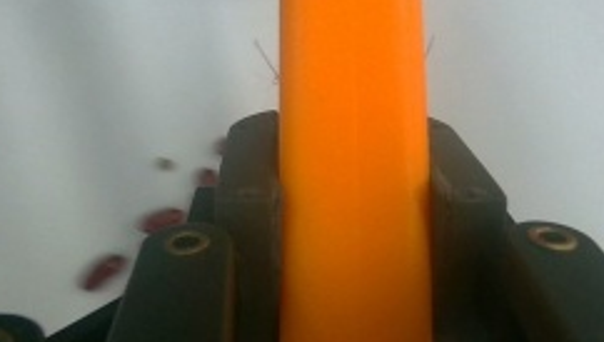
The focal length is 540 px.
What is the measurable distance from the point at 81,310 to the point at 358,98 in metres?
0.149

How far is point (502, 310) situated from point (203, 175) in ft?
0.476

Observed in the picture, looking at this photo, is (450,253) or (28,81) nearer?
(450,253)

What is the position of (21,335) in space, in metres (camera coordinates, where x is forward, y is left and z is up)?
(0.061, 0.032, -0.019)

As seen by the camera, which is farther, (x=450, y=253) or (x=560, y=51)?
(x=560, y=51)

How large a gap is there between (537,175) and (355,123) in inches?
7.78

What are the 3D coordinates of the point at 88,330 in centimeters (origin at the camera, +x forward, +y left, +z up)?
(6.9, 2.7, -2.0)

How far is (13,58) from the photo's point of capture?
0.631 feet

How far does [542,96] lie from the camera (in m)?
0.250

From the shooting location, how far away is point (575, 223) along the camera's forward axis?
23.9 centimetres

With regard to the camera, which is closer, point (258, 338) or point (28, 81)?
point (258, 338)

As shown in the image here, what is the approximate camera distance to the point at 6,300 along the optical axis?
175mm

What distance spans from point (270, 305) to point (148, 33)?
0.161 meters

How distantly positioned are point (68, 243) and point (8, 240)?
0.019 metres

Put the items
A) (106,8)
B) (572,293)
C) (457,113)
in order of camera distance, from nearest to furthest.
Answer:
(572,293) → (106,8) → (457,113)

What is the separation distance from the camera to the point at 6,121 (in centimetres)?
18.7

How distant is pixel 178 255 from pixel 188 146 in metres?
0.137

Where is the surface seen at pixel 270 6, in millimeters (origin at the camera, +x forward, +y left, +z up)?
(224, 13, 68)

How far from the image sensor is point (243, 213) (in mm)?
72

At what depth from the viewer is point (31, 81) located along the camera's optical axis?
192 mm

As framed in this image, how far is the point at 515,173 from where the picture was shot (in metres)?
0.237

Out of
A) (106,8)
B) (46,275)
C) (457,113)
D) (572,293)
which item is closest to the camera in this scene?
(572,293)

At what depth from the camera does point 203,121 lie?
206 mm
